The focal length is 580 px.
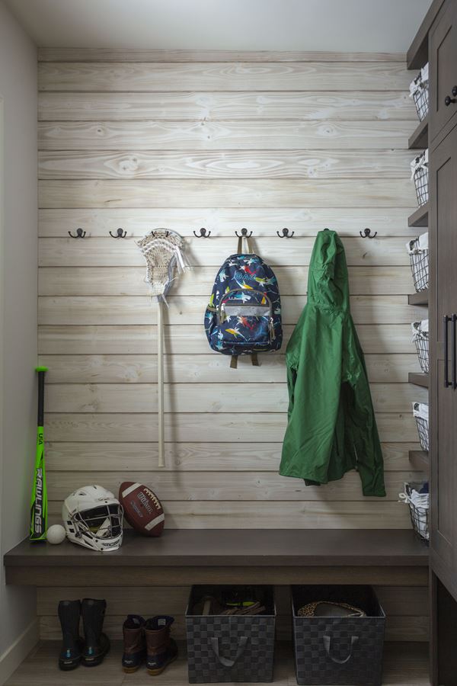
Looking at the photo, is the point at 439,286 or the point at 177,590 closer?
the point at 439,286

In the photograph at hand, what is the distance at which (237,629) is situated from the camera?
7.34ft

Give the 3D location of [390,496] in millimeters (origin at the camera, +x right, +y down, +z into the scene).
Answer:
(727, 689, 2602)

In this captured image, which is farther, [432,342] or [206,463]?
[206,463]

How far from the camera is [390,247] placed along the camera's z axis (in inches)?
103

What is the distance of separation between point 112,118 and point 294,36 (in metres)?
0.88

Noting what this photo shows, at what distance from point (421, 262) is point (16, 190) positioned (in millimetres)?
1708

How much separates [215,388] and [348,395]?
59cm

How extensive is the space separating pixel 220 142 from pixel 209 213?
1.07ft

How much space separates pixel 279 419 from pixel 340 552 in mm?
623

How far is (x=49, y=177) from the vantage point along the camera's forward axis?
265 cm

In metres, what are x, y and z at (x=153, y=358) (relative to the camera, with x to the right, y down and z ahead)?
(-0.34, 0.07, 2.65)

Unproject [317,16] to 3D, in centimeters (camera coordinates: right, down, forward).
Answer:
(36, -132, 235)

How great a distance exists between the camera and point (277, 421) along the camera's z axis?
2.63 meters

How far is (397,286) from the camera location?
2627mm

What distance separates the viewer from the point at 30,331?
2.56m

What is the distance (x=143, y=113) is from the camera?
2652 mm

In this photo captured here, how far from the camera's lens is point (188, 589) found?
262 centimetres

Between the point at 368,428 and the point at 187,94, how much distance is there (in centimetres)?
171

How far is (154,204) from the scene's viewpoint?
8.68 feet

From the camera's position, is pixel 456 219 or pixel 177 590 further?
pixel 177 590
